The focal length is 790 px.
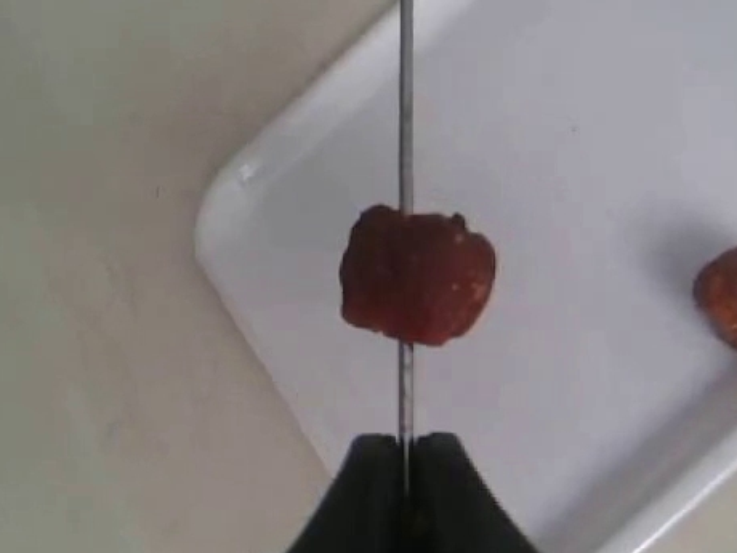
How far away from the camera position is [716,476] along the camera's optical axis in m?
0.173

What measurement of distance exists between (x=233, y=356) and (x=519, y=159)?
0.115 m

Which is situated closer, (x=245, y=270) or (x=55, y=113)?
(x=245, y=270)

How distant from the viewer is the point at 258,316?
26.7 centimetres

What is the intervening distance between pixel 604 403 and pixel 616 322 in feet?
0.073

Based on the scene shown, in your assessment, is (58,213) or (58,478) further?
(58,213)

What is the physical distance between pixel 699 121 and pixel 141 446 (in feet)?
0.670

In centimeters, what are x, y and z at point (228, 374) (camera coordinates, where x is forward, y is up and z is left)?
(26.7, -3.3, 4.7)

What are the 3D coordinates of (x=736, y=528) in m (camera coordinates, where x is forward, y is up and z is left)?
(0.175, -0.056, -0.082)

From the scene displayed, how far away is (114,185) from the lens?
0.347 metres

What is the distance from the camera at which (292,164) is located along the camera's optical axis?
0.966 ft

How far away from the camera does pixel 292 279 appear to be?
27.0 centimetres

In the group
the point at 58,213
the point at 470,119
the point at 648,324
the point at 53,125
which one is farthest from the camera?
the point at 53,125

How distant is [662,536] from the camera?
7.09 inches

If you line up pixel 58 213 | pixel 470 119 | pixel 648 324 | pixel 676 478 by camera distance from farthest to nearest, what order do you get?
pixel 58 213 → pixel 470 119 → pixel 648 324 → pixel 676 478

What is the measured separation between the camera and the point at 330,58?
0.317m

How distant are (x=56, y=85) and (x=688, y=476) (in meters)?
0.356

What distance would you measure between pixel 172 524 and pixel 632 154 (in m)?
0.179

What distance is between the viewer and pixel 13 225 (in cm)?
37.0

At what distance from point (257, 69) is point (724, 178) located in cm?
20.0

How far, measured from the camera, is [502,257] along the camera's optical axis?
0.765 ft

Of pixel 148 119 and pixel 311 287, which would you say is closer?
pixel 311 287

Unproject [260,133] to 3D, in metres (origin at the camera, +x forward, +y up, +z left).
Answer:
(0.300, 0.054, 0.041)
